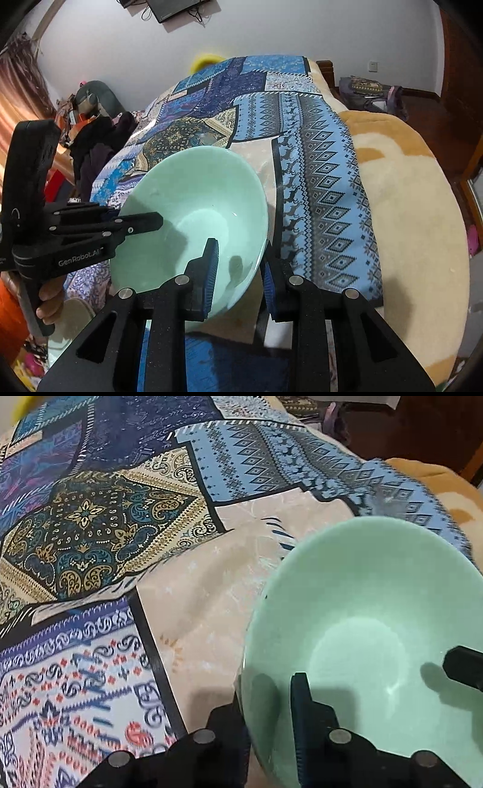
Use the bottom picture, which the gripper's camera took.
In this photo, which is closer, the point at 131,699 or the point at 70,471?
the point at 131,699

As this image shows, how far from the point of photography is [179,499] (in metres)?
0.259

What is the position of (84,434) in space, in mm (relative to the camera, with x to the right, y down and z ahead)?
(-256, -252, 344)

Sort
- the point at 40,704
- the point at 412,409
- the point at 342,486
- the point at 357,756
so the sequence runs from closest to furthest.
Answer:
the point at 357,756, the point at 40,704, the point at 342,486, the point at 412,409

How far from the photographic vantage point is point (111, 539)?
219 millimetres

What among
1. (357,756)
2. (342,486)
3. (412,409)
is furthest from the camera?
(412,409)

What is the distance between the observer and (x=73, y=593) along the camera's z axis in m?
0.186

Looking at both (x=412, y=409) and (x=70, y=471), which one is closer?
(x=70, y=471)

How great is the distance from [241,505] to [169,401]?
0.817 feet

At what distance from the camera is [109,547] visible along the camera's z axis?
21.6 centimetres

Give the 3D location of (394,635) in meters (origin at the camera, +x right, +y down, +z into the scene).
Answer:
(0.088, 0.024, 0.144)

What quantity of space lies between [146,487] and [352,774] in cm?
29.1

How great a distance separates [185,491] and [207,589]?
0.144 meters

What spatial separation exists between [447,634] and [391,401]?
2253 millimetres

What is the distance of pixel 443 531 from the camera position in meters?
0.182

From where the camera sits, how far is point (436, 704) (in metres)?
0.123

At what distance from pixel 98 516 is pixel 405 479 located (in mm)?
285

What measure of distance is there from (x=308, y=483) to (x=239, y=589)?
0.547 feet

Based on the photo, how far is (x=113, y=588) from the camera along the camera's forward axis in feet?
0.588

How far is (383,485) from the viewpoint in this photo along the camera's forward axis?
217 mm

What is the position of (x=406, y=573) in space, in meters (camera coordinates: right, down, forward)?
(0.089, -0.011, 0.134)

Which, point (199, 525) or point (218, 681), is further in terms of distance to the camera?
point (199, 525)

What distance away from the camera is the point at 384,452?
1.367 metres
